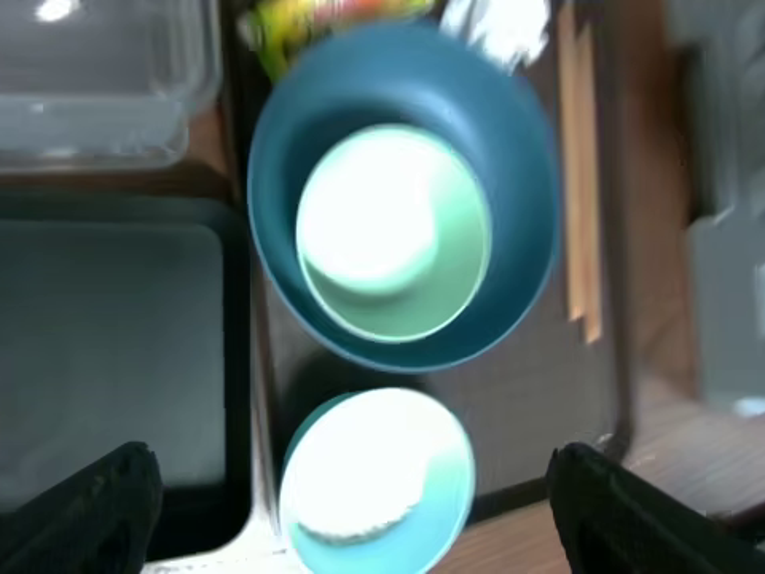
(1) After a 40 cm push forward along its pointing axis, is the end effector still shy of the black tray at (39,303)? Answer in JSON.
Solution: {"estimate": false}
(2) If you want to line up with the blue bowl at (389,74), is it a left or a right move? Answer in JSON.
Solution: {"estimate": "right"}
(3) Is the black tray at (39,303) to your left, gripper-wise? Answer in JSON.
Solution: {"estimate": true}
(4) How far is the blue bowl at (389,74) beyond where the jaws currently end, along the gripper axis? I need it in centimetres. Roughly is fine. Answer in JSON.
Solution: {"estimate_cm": 27}
